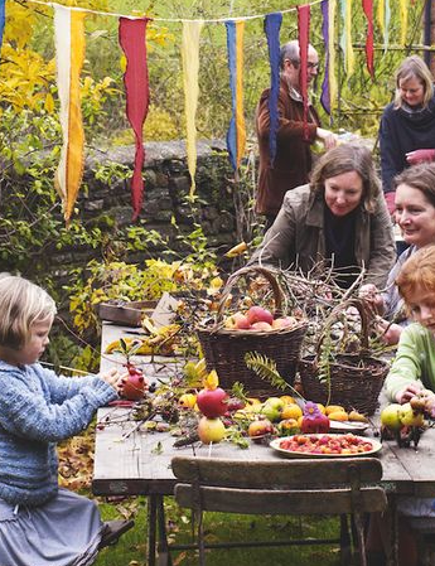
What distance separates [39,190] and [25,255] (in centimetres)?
67

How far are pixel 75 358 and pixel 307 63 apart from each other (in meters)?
2.48

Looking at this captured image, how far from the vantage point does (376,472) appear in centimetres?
313

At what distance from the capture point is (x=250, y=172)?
10.2m

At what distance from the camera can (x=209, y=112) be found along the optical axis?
11.7m

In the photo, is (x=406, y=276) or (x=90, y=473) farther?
(x=90, y=473)

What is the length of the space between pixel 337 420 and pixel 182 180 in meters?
6.13

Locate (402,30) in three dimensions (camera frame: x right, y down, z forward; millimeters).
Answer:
(1515, -2061, 10204)

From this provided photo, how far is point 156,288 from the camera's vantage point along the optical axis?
274 inches

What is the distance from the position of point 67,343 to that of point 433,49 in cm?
445

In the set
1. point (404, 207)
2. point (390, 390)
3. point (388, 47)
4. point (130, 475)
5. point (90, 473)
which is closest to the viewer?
point (130, 475)

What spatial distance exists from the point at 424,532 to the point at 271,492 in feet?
2.70

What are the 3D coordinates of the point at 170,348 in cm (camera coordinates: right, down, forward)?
(-18, 25, 470)

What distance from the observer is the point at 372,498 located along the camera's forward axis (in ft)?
10.4

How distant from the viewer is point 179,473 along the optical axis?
10.6 feet

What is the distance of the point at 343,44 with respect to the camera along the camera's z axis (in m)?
9.26

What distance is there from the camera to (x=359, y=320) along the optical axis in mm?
4228

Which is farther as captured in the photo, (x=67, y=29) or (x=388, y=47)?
(x=388, y=47)

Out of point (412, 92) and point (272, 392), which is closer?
point (272, 392)

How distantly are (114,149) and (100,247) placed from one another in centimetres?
96

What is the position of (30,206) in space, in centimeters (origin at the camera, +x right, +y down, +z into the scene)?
(-122, -50, 819)

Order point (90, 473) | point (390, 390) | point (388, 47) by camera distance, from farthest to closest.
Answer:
1. point (388, 47)
2. point (90, 473)
3. point (390, 390)

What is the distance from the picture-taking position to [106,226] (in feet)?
29.2
